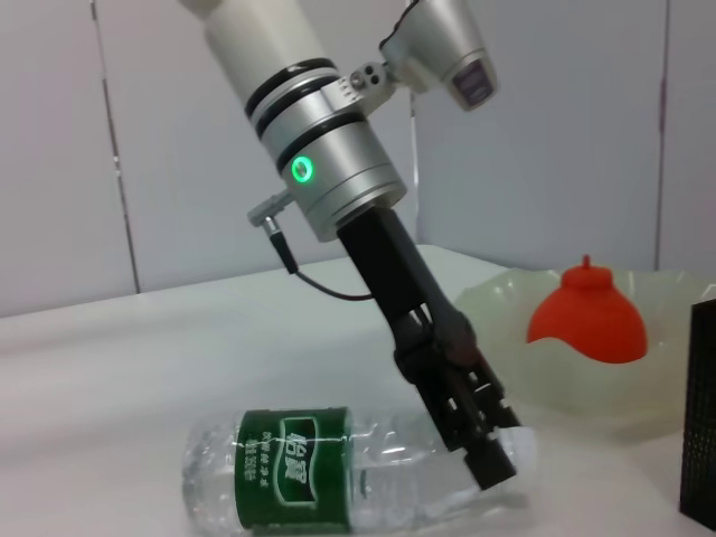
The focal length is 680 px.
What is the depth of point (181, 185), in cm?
86.0
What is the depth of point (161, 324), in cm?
73.4
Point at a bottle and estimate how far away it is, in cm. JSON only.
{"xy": [335, 476], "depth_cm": 32.5}
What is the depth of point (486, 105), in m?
0.839
